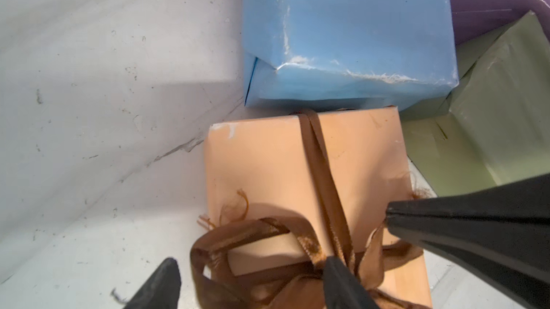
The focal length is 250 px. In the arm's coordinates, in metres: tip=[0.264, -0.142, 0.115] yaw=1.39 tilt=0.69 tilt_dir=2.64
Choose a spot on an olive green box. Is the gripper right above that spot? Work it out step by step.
Olive green box: at (517, 108)
Going straight down, the gripper lands at: (241, 250)
Error right in the image ≈ 0.215 m
Error up in the image ≈ 0.084 m
Image right, in the arm's axes = (cos(yaw), sin(yaw)) = (cos(1.39), sin(1.39)) = (0.180, 0.984)
Image up, in the arm's axes = (-sin(yaw), cos(yaw)) = (-0.984, 0.180)
Move = error right × image right + error up × image up = 0.215 × (0.180, 0.984) + 0.084 × (-0.984, 0.180) = (-0.044, 0.227) m
Goal = tip + move = (0.264, -0.142) + (-0.044, 0.227) = (0.220, 0.085) m
Distance to move = √((-0.044)² + 0.227²) = 0.231 m
Lined up (within 0.02 m)? 0.231 ≥ 0.02, so no
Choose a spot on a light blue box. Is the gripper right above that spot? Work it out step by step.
Light blue box: at (347, 13)
Going straight down, the gripper lands at: (241, 250)
Error right in the image ≈ 0.059 m
Error up in the image ≈ 0.124 m
Image right, in the arm's axes = (cos(yaw), sin(yaw)) = (cos(1.39), sin(1.39)) = (0.180, 0.984)
Image up, in the arm's axes = (-sin(yaw), cos(yaw)) = (-0.984, 0.180)
Move = error right × image right + error up × image up = 0.059 × (0.180, 0.984) + 0.124 × (-0.984, 0.180) = (-0.111, 0.080) m
Goal = tip + move = (0.264, -0.142) + (-0.111, 0.080) = (0.153, -0.062) m
Distance to move = √((-0.111)² + 0.080²) = 0.137 m
Lined up (within 0.02 m)? 0.137 ≥ 0.02, so no
